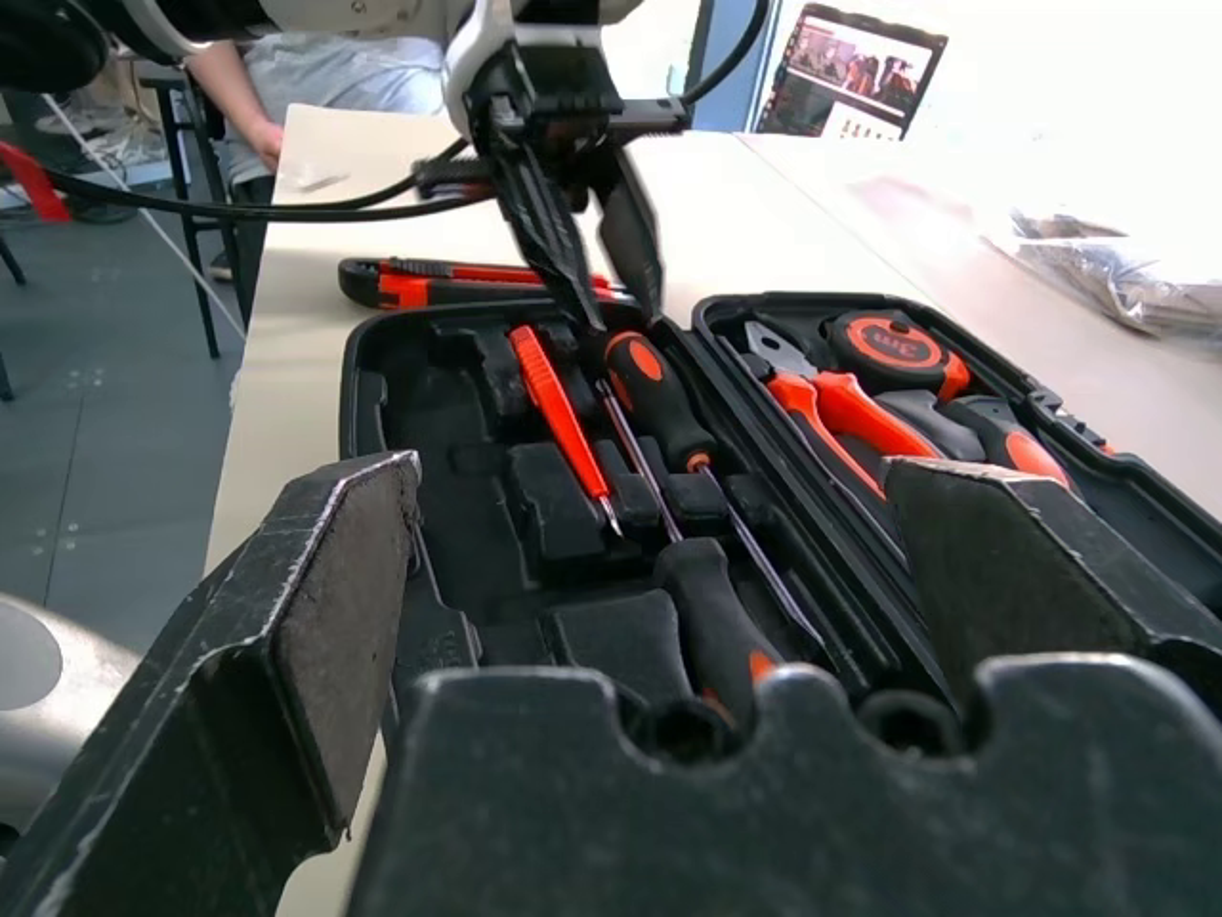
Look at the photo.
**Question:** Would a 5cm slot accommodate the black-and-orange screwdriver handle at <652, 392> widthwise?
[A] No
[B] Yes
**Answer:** [B]

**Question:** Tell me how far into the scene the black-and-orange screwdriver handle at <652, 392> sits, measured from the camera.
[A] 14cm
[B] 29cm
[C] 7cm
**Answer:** [B]

